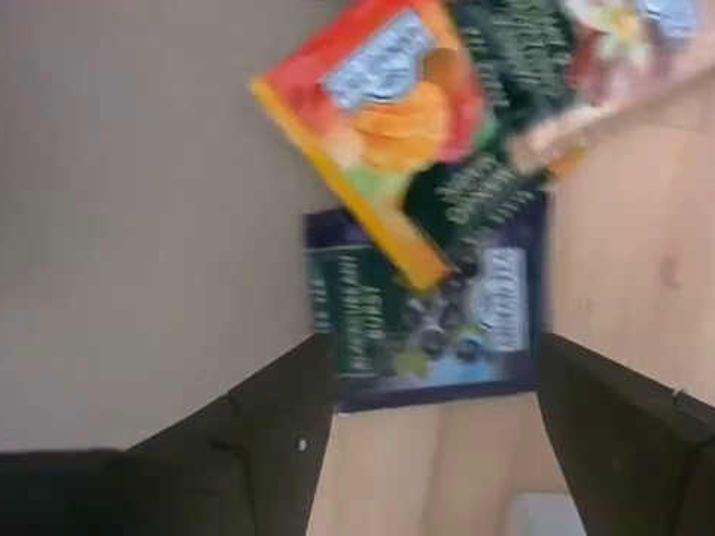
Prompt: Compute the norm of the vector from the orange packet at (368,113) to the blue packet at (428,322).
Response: Approximately 2.5 inches.

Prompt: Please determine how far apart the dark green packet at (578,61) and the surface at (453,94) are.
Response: Roughly 1.5 inches.

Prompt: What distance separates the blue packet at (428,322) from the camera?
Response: Approximately 5.8 inches.

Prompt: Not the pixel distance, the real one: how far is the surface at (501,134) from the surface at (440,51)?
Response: About 1.2 inches, straight-line.

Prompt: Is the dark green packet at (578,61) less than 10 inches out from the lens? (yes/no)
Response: Yes

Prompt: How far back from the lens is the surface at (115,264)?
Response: About 6.0 inches from the camera.

